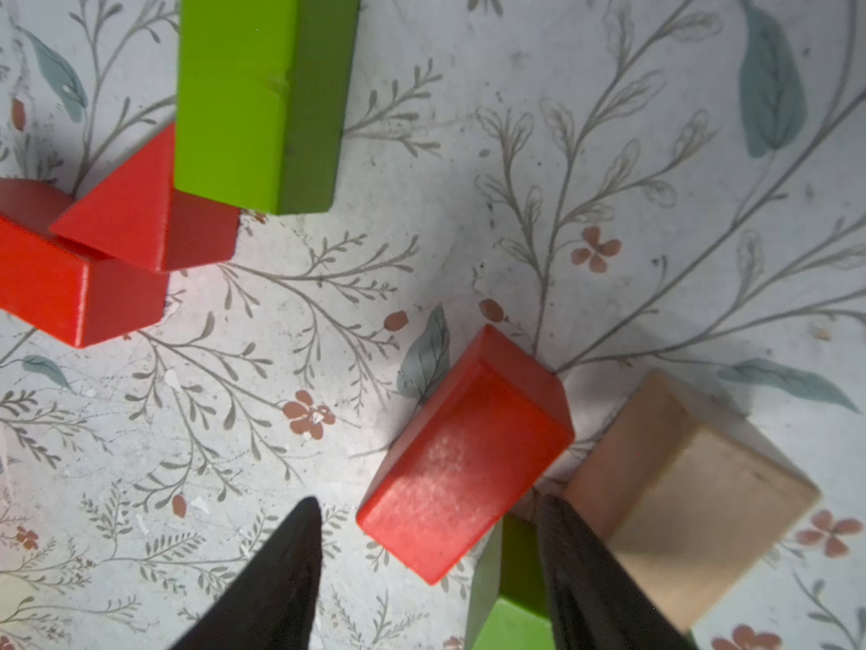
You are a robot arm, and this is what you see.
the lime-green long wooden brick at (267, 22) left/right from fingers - 4 centimetres to the left
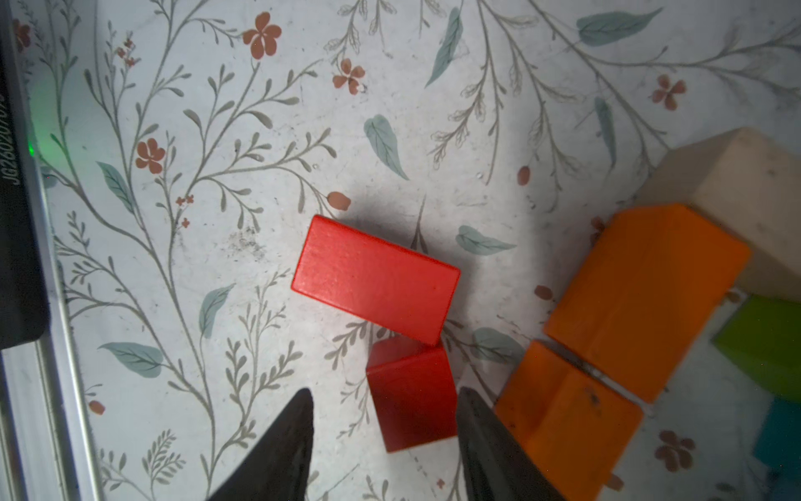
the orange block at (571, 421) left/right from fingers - 6 centimetres to the right
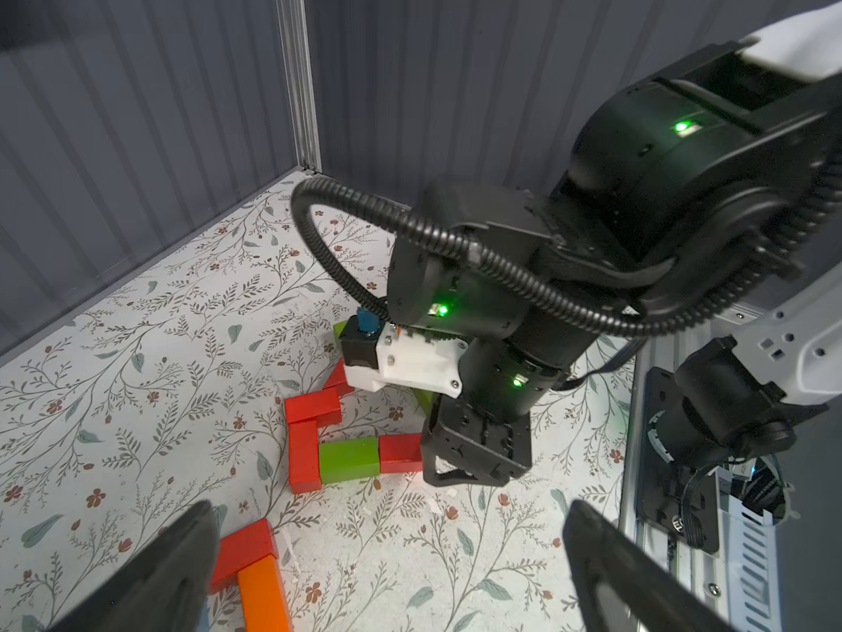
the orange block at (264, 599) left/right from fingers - 10 centimetres to the left
